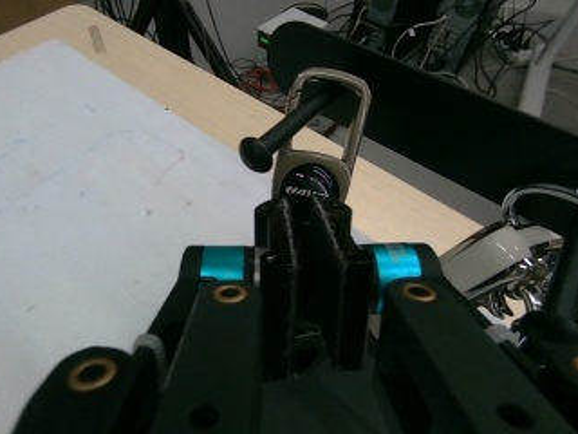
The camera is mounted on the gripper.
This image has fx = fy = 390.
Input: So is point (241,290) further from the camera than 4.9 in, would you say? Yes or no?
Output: No.
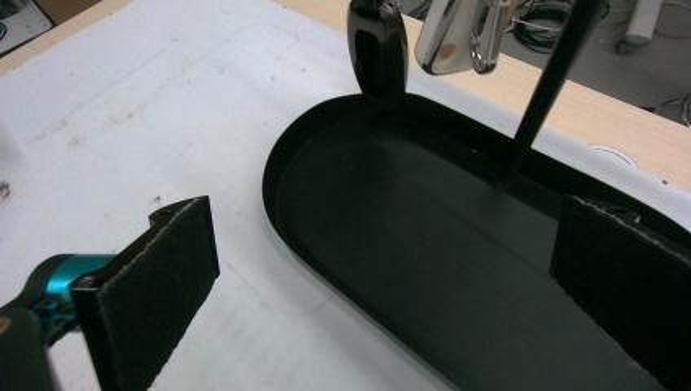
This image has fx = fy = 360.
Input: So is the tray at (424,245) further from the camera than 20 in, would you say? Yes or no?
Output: No.
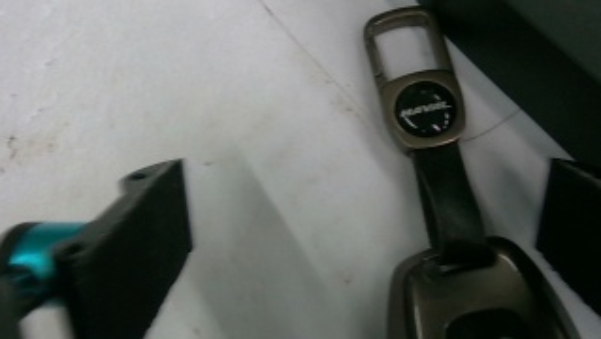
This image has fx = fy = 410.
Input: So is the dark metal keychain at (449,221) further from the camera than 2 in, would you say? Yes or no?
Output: Yes.
